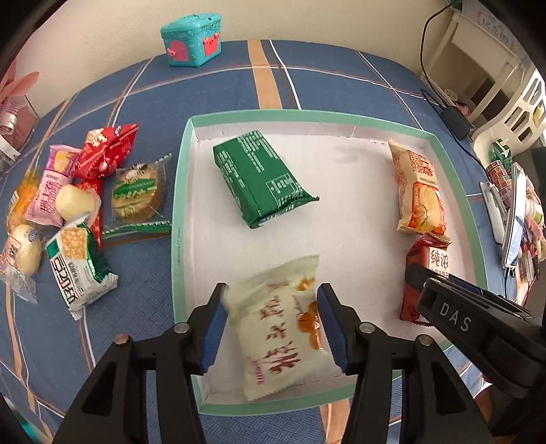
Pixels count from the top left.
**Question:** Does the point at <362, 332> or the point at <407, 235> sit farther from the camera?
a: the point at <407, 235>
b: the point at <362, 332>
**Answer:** a

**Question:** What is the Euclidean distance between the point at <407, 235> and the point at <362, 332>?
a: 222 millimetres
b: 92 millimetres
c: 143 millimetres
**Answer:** c

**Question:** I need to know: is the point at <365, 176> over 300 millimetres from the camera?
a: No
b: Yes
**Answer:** a

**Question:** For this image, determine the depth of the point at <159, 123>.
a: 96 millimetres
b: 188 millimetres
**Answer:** b

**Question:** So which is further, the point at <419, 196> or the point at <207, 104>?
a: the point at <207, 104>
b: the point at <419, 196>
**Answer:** a

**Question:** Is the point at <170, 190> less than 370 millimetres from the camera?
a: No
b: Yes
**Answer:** b

